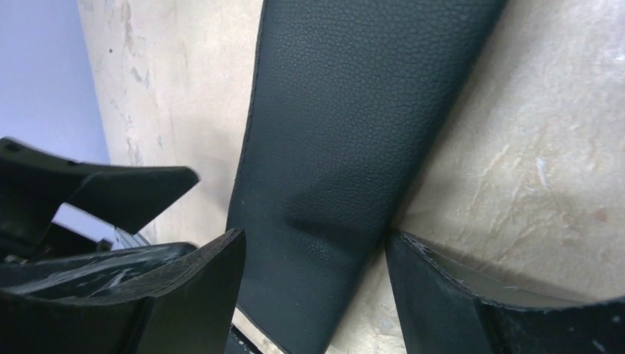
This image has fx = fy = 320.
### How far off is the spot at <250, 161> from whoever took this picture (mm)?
167 millimeters

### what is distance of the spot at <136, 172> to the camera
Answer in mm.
220 millimeters

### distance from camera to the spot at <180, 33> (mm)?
277 millimeters

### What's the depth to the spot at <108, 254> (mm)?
163 millimeters

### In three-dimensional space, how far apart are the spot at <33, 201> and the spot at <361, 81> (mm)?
223 millimeters

